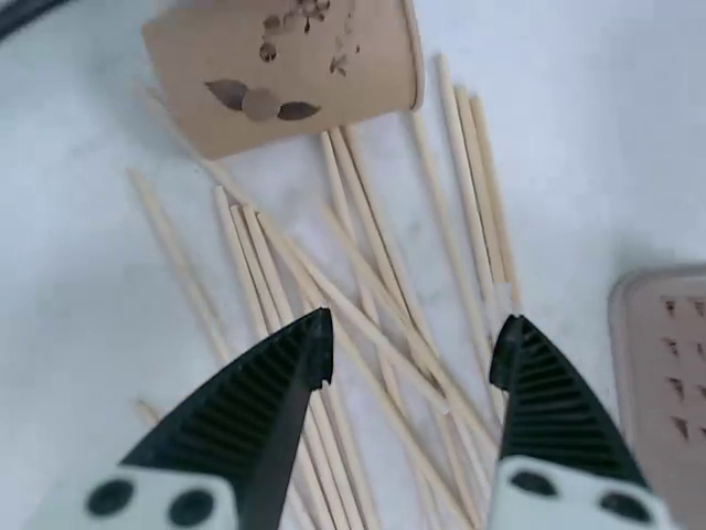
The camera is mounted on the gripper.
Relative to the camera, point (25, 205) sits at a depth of 207 millimetres.
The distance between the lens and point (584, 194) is 230 millimetres.
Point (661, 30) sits 236 millimetres from the camera.
